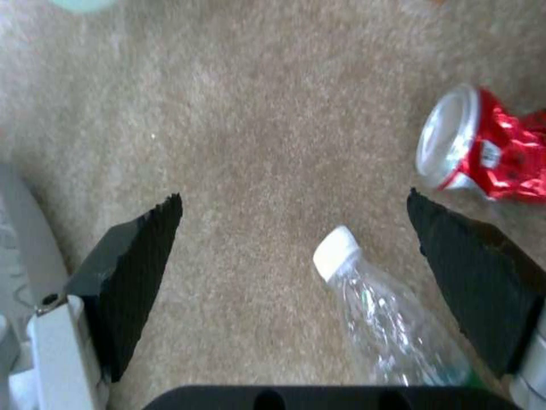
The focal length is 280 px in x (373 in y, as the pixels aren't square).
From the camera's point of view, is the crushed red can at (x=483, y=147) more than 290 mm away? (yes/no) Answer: no
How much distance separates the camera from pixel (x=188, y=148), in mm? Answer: 299 mm
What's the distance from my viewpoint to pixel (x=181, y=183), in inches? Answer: 11.7 in
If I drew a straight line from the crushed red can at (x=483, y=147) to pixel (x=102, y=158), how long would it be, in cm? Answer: 38.4 cm
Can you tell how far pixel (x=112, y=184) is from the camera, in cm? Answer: 33.2 cm
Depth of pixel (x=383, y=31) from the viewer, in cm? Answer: 24.4 cm
